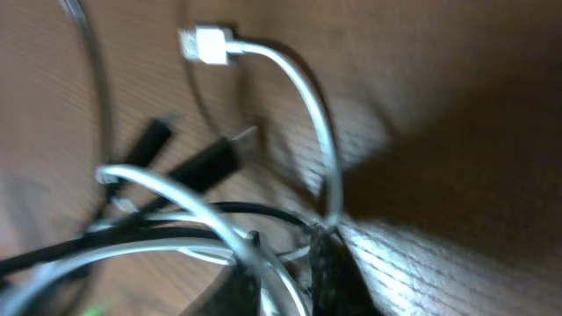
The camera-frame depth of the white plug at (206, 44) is 5 inches.
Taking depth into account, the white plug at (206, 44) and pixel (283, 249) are 4 inches apart.
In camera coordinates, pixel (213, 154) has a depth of 4 inches.
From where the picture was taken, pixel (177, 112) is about 6 inches away.
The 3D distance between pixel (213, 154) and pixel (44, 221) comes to 11 inches.
